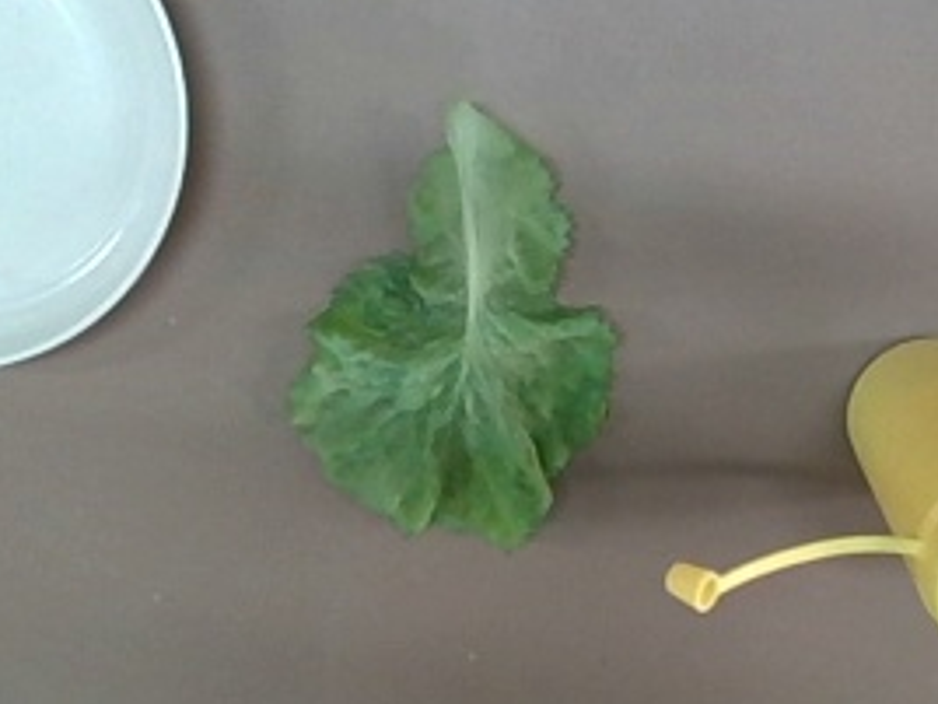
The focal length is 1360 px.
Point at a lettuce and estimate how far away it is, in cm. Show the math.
Location: (446, 394)
Edges: (369, 507), (565, 213)
Span in the image = sqrt((565 - 369)**2 + (507 - 213)**2) = 353 px
Actual span ~ 14.0 cm
Distance = focal length * actual span / span in the image = 1360 * 14.0 / 353 = 53.9 cm
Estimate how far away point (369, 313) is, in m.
0.519
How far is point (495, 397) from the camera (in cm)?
51.6
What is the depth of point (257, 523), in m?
0.549
